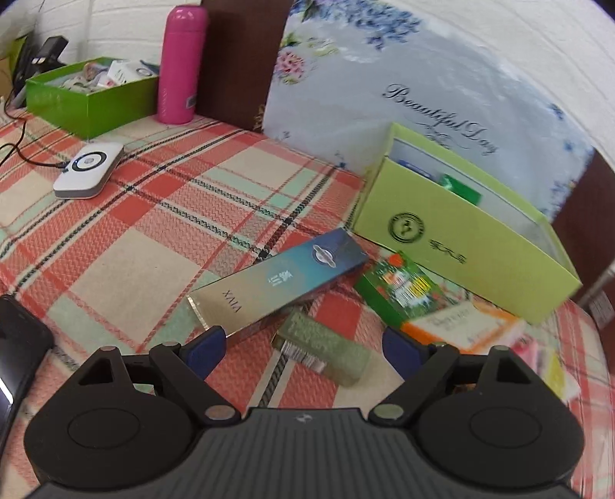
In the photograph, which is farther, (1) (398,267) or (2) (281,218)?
(2) (281,218)

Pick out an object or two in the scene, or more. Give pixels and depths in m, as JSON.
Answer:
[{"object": "pink bottle", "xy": [180, 63], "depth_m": 0.313}, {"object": "green printed packet", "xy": [402, 289], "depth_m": 0.226}, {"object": "long blue-to-silver box", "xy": [280, 282], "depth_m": 0.197}, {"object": "orange-and-white box", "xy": [467, 326], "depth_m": 0.187}, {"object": "open lime-green box", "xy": [461, 249], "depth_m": 0.251}, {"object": "checked tablecloth", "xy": [127, 238], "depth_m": 0.204}]

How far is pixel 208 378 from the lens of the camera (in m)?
0.157

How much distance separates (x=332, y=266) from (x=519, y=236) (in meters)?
0.185

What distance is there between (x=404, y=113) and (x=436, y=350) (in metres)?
0.336

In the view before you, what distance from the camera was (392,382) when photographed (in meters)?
0.186

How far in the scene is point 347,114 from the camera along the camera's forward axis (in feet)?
1.165

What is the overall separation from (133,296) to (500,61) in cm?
47.5

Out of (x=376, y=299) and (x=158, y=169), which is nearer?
(x=376, y=299)

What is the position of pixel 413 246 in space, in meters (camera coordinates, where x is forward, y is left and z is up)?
(0.269, -0.109, 0.014)

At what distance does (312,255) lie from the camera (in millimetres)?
221

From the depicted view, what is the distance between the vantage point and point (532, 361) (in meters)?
0.157

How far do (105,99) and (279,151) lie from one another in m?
0.266

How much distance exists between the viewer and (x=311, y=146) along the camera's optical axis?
404 mm

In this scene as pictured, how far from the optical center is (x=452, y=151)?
13.17 inches

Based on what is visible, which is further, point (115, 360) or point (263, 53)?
point (263, 53)

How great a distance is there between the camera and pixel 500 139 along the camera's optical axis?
296 millimetres

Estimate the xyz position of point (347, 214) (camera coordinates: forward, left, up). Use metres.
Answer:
(0.307, -0.048, 0.049)
